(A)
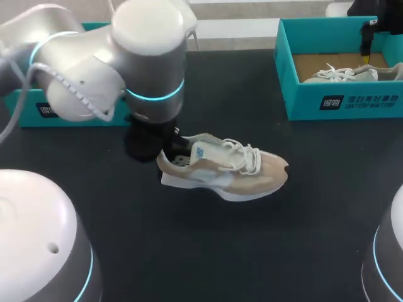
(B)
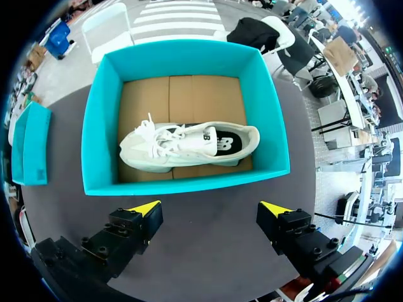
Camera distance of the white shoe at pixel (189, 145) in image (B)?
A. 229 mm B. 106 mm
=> A
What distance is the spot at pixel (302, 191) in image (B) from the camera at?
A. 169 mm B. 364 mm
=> B
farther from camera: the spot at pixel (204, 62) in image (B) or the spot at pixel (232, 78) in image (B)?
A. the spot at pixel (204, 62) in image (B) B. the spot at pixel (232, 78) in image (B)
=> B
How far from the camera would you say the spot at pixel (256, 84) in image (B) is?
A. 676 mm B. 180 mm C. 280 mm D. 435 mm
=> C
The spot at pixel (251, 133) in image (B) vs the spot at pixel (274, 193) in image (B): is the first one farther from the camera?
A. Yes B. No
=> B
